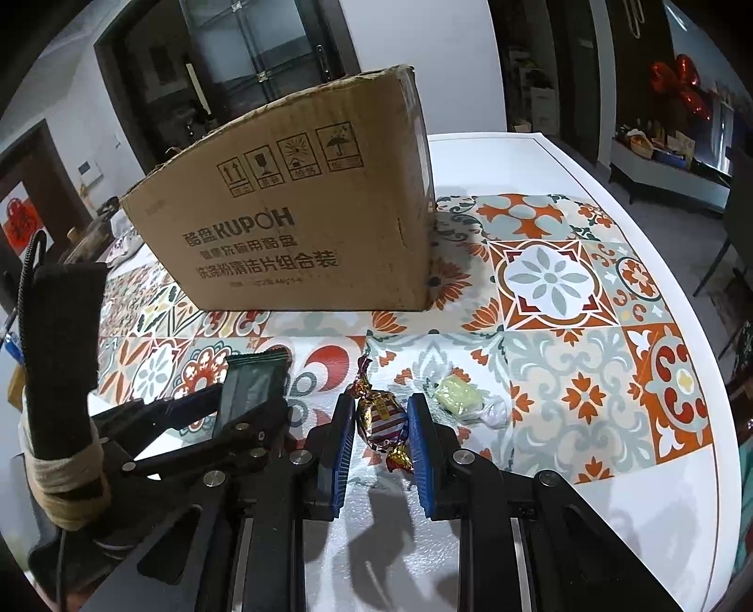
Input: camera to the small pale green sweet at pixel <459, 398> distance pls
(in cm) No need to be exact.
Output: 14 cm
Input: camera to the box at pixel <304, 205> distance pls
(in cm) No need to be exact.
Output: 14 cm
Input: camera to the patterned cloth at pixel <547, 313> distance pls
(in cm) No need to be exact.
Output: 17 cm
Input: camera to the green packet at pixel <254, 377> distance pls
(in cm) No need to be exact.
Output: 18 cm
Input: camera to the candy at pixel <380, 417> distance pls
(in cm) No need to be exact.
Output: 11 cm
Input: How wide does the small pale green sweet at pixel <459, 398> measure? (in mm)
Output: 18 mm
